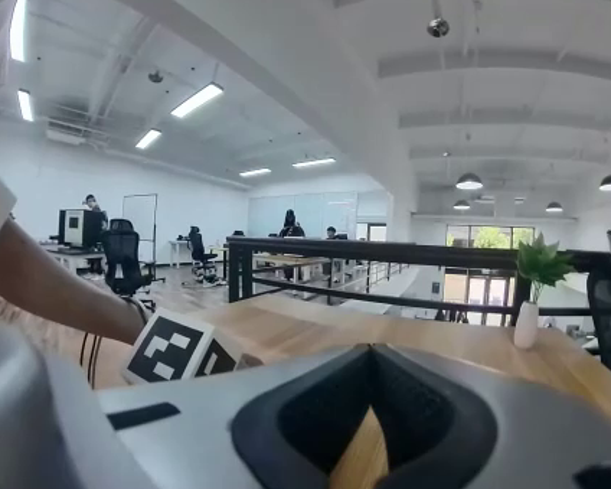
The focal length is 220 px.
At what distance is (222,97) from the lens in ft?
11.51

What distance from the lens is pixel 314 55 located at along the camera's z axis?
1.66 meters

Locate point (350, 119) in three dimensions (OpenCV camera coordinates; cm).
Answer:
(48.2, -152.4, 238.1)

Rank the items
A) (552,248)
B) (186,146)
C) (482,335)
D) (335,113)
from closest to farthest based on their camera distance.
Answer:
(552,248)
(482,335)
(335,113)
(186,146)

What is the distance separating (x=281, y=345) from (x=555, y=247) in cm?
70.2

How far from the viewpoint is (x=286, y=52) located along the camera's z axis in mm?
1399

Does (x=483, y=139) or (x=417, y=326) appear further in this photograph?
(x=483, y=139)

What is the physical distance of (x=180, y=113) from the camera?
291.7 centimetres

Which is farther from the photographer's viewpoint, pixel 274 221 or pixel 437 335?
pixel 274 221

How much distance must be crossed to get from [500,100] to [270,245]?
4.17 meters

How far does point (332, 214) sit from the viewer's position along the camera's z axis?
5187 mm

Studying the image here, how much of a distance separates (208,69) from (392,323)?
4.10m

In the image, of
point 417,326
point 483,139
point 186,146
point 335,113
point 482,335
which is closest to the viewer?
point 482,335

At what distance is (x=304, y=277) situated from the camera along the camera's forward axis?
2.45 meters

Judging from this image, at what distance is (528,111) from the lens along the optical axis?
2.12 metres

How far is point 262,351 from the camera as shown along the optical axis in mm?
507

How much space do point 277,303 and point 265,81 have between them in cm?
154.7

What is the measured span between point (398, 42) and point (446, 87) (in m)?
1.13

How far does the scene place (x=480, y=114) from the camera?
2714mm

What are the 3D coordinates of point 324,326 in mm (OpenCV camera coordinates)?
(53, 256, 660)

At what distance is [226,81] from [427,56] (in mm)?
3030

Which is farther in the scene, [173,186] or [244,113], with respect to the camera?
[173,186]

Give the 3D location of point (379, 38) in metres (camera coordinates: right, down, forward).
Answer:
(0.739, -2.598, 1.993)
